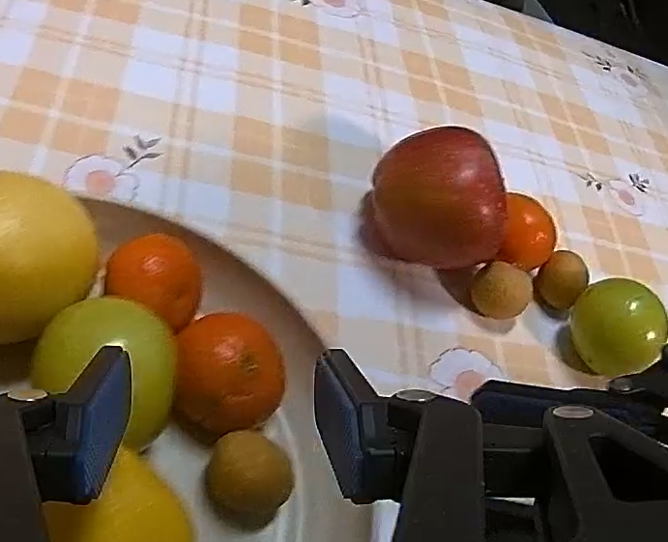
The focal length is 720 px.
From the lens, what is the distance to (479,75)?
0.455 metres

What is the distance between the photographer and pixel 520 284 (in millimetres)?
316

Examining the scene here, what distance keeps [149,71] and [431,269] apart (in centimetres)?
16.6

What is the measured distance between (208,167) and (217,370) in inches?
4.95

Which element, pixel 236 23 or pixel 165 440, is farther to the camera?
pixel 236 23

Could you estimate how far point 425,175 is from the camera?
292 mm

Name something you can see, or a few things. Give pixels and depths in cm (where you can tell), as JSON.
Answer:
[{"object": "round beige plate", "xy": [320, 493]}, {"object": "small brown longan-like fruit", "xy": [248, 476], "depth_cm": 21.2}, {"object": "big yellow citrus", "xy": [3, 257], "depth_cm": 19.2}, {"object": "large yellow lemon", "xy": [130, 516], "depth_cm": 16.3}, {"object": "green apple", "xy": [149, 355]}]

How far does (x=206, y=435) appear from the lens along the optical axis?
0.778ft

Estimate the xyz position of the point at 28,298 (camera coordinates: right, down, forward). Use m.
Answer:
(-0.089, 0.009, 0.199)

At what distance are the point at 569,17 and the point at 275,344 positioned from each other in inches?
51.01

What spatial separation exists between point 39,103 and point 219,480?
19.0 centimetres

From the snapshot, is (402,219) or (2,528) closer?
(2,528)

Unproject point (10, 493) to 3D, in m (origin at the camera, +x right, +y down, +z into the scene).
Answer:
(-0.036, 0.027, 0.074)

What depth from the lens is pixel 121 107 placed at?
31.6 centimetres

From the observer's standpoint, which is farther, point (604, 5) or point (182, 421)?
point (604, 5)

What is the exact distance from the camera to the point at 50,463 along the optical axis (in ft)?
0.313

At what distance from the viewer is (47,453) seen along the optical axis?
96mm

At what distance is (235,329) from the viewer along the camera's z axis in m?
0.227
